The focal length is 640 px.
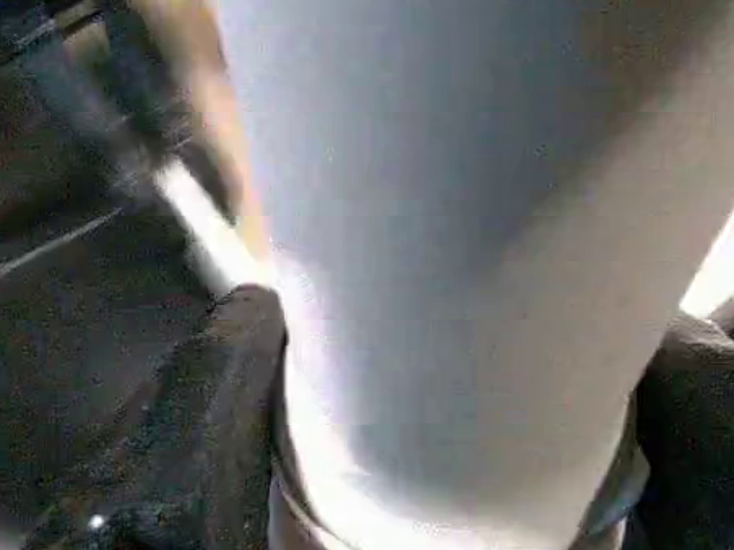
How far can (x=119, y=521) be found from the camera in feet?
0.20

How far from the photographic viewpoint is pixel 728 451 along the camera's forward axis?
0.230 feet

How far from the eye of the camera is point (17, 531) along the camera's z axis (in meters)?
0.14

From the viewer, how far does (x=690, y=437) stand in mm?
76

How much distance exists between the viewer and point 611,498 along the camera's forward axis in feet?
0.27

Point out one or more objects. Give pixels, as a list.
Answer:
- leg (432, 203)
